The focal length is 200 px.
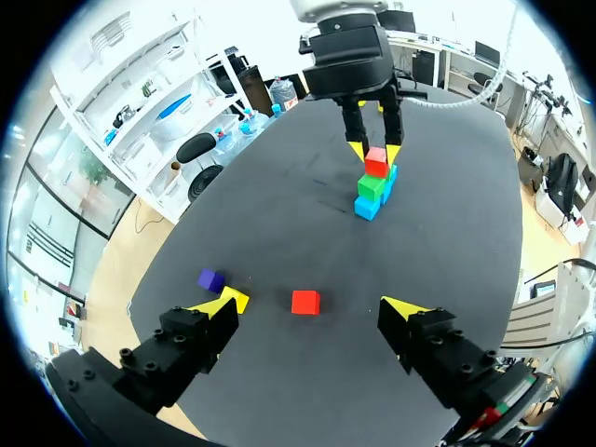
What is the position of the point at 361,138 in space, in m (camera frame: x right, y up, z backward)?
(0.070, 0.114, -0.226)

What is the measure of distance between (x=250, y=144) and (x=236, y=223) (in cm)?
24.9

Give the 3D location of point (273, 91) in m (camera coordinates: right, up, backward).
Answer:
(-0.362, 1.450, -1.705)

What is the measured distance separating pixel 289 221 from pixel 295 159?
0.154 meters

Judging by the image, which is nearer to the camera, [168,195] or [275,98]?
[168,195]

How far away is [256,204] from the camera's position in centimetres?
36.8

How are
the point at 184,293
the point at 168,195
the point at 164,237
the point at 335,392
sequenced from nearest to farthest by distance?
1. the point at 335,392
2. the point at 184,293
3. the point at 168,195
4. the point at 164,237

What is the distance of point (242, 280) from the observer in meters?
0.298

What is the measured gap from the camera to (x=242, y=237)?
0.339 metres

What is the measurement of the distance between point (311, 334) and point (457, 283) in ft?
0.728

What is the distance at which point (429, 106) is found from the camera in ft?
1.377

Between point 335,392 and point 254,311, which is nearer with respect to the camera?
point 335,392

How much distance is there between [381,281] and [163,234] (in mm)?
1951

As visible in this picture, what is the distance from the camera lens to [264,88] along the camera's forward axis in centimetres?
158.0

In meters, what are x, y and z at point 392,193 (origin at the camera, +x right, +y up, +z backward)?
(0.146, 0.059, -0.310)

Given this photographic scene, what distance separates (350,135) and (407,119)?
0.311 meters

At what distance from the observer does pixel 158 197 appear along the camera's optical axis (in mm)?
1175

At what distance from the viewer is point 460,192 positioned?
0.277 metres

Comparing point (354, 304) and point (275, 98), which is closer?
point (354, 304)

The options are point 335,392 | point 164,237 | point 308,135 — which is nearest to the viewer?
point 335,392

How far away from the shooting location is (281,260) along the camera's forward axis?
300mm

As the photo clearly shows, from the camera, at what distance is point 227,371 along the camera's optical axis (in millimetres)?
227

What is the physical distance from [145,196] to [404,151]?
157.1cm
